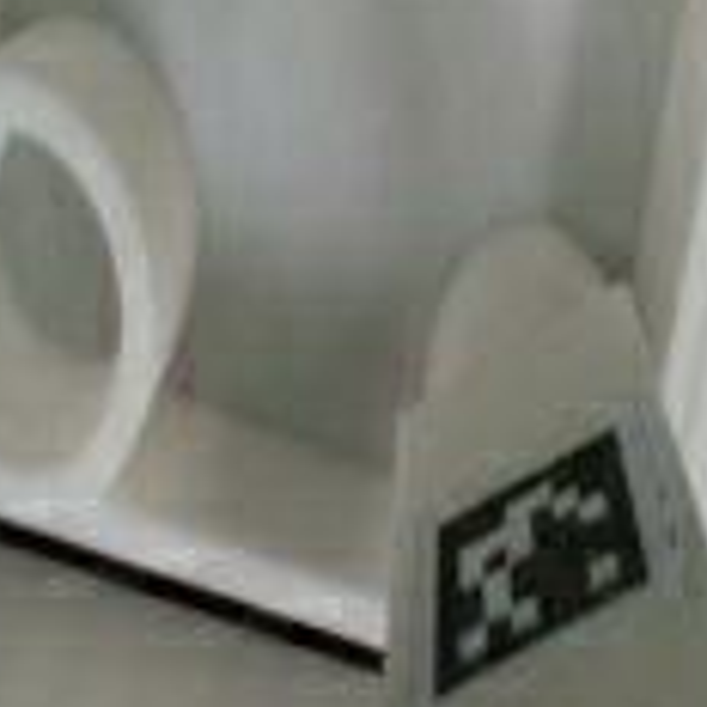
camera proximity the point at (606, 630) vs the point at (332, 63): point at (606, 630)
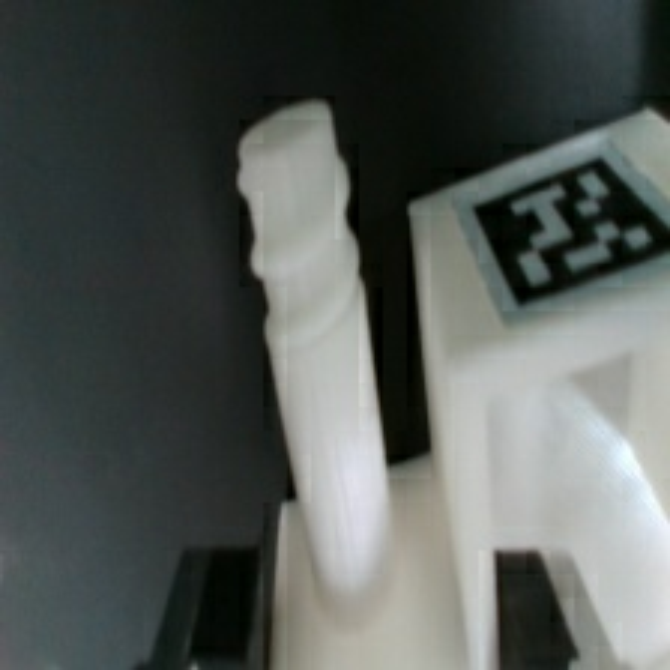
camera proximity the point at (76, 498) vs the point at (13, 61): point at (13, 61)
